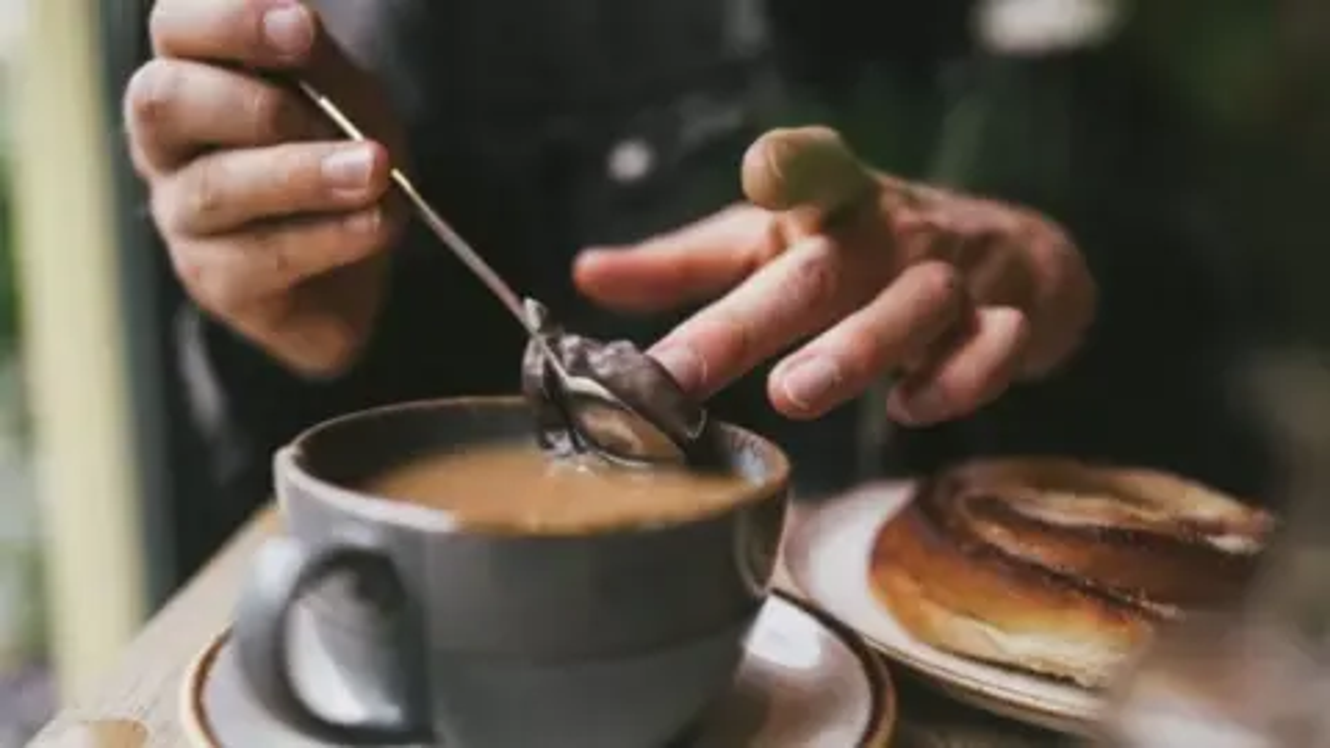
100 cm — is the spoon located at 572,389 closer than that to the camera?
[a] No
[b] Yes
b
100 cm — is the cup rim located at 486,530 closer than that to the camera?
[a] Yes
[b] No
a
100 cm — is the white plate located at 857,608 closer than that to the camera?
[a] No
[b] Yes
b
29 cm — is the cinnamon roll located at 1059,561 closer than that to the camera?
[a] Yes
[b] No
b
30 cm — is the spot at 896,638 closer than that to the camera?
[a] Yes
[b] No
b
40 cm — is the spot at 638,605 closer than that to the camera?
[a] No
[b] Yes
a
